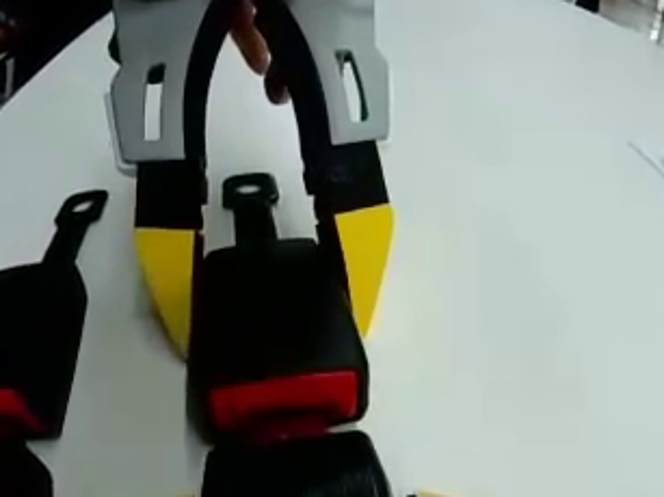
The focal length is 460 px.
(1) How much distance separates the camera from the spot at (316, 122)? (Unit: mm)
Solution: 156
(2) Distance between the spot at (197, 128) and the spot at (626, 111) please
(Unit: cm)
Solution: 44.8
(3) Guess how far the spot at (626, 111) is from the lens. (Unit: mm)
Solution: 396
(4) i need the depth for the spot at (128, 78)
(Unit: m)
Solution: 0.132
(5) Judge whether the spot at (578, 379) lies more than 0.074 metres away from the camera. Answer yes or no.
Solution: yes
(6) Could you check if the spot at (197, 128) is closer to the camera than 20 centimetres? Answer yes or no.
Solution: yes
